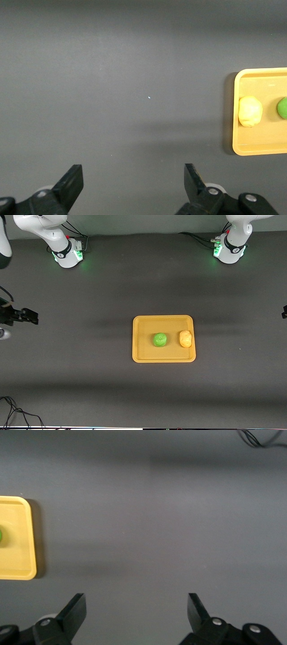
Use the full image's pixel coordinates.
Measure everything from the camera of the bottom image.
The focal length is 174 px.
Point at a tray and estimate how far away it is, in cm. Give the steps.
Location: (15, 538)
Endpoints: (18, 496), (18, 580)
Span in pixels = 580 - 496 = 84 px
Real span ≈ 26.7 cm
Distance = focal length · real span / span in pixels = 174 · 26.7 / 84 = 55.3 cm
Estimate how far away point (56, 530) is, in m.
0.555
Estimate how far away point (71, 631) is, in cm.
12.4
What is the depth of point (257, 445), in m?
0.502
